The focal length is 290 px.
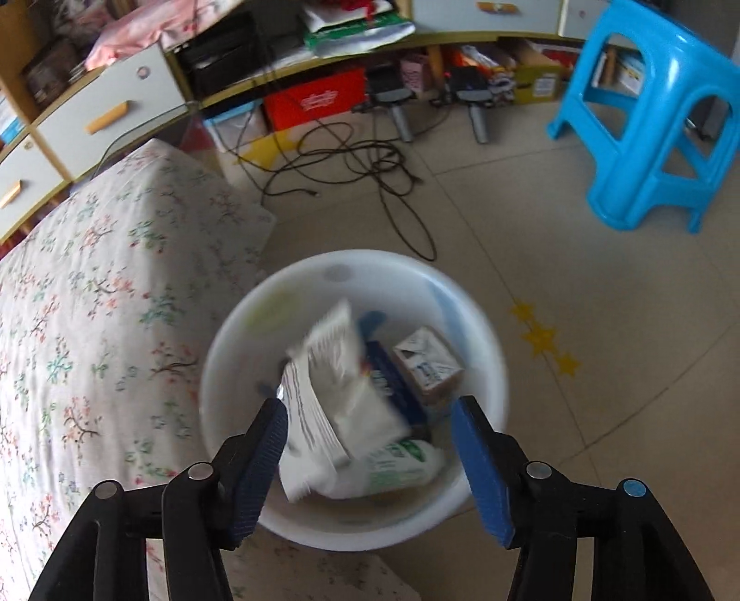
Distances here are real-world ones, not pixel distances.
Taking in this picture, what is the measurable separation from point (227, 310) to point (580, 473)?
516mm

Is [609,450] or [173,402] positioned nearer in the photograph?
[173,402]

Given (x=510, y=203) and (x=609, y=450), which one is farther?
(x=510, y=203)

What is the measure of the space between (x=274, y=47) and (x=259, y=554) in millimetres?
932

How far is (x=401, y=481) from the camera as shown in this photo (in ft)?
0.631

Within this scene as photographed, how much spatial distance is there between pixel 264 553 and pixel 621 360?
1.840ft

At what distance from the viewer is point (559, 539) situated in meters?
0.043

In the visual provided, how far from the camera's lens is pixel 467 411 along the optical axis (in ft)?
0.306

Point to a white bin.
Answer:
(482, 332)

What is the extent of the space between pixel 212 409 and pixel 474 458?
6.79 inches

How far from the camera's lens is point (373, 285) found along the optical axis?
245 millimetres

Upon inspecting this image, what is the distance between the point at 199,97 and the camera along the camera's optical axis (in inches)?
21.03

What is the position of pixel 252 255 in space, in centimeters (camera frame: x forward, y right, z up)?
(40.4, -15.6, 7.4)

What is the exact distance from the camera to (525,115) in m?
0.681

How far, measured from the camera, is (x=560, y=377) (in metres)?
0.408

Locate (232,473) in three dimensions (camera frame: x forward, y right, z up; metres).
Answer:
(0.070, -0.036, -0.044)

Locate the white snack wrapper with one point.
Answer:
(332, 392)

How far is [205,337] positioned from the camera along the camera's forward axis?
22.8 cm

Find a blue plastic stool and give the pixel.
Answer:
(647, 115)

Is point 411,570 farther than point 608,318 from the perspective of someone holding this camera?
No

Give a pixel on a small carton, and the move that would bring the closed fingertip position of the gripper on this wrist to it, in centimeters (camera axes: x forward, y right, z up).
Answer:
[427, 363], offset (9.5, 4.3, -0.3)
